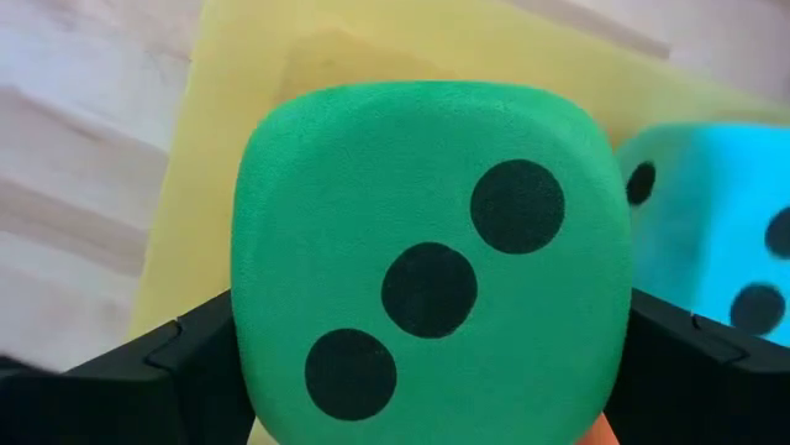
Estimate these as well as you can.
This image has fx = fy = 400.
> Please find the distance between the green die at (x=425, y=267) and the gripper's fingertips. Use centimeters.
Around 3.8cm
